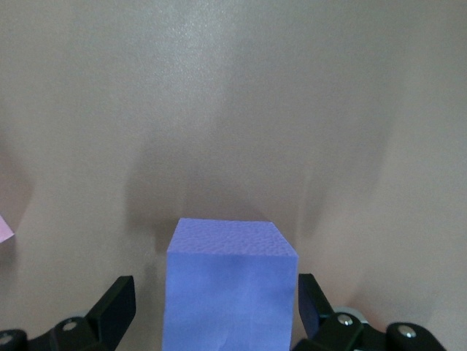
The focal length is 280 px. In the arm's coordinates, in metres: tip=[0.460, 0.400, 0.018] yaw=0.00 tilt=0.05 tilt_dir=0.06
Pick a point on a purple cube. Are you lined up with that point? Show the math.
Purple cube: pixel (230, 285)
Going straight down, the gripper lands at: (216, 279)
Offset right in the image ~ 0.007 m
Offset up in the image ~ 0.018 m (measured in the arm's xy plane; from this camera angle, the point appears below the landing spot)
Image right, in the arm's axes = (cos(yaw), sin(yaw)) = (cos(0.00), sin(0.00)) = (1.000, 0.000)
Image up, in the arm's axes = (-sin(yaw), cos(yaw)) = (0.000, 1.000)
Move = offset right * image right + offset up * image up = 0.007 * (1.000, 0.000) + 0.018 * (0.000, 1.000) = (0.007, 0.018) m
New position = tip + move = (0.460, 0.400) + (0.007, 0.018) = (0.467, 0.418) m
Distance to move = sqrt(0.007**2 + 0.018**2) = 0.019 m
Lined up (within 0.02 m)? 0.019 < 0.02, so yes
